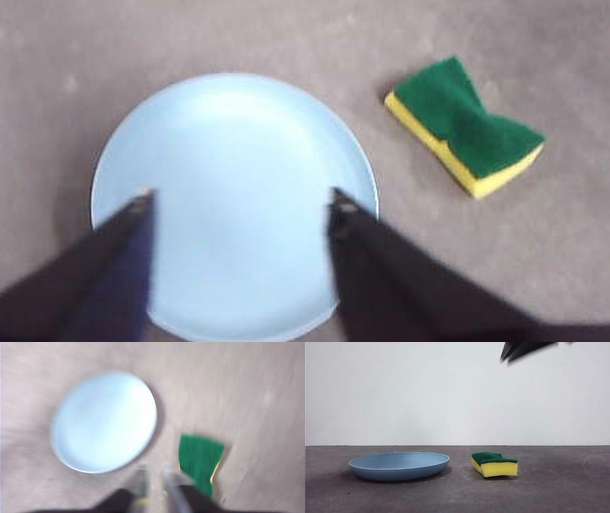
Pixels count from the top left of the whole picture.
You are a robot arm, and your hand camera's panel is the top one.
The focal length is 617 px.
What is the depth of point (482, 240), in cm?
45.3
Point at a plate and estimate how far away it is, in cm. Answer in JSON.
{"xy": [235, 152], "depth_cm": 47.7}
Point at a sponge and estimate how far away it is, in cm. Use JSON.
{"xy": [463, 127], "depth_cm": 47.3}
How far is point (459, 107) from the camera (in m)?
0.478
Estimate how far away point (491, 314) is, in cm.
8.0
